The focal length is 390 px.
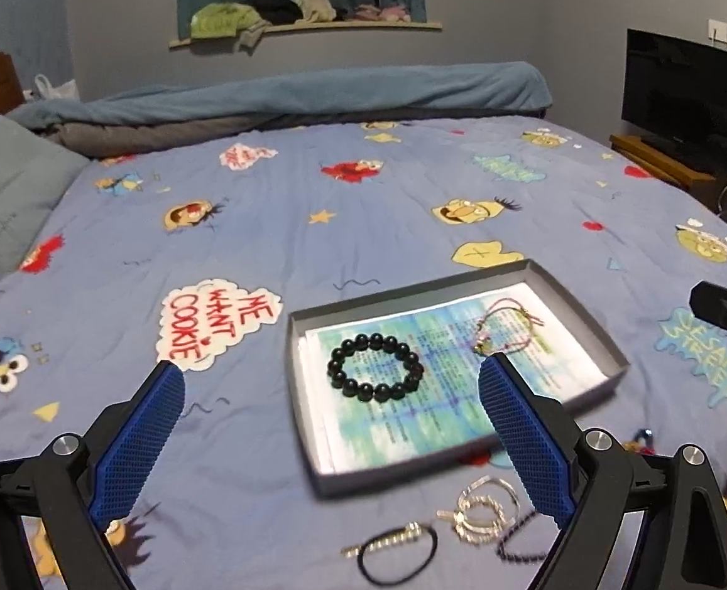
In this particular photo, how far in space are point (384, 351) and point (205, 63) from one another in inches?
83.78

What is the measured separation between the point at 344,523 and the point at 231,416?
0.14 m

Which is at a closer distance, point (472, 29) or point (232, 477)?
point (232, 477)

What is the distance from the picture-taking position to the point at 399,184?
70.8cm

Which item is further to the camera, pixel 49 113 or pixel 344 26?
pixel 344 26

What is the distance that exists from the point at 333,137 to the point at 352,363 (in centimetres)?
76.3

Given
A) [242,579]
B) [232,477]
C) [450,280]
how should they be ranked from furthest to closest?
1. [450,280]
2. [232,477]
3. [242,579]

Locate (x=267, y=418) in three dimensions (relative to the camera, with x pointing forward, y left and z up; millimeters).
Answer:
(326, 83, -111)

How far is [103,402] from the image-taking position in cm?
31.6

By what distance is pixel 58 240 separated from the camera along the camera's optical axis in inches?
21.55

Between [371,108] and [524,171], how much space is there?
1.781 ft

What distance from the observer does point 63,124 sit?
2.801 ft

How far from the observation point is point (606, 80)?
1463mm

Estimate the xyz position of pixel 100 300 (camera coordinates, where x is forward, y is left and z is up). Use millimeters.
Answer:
(435, 351, -16)

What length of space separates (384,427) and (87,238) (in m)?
0.60

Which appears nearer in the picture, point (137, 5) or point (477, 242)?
point (477, 242)

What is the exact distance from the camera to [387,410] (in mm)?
330

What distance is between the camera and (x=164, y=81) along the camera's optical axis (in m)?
1.75

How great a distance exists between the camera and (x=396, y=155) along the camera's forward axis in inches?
33.11

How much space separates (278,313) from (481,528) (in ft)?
1.01

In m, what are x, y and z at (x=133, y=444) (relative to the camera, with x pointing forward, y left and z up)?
(0.073, 0.052, -0.036)

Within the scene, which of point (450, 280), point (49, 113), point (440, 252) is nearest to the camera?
point (450, 280)

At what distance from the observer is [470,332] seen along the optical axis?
397 millimetres
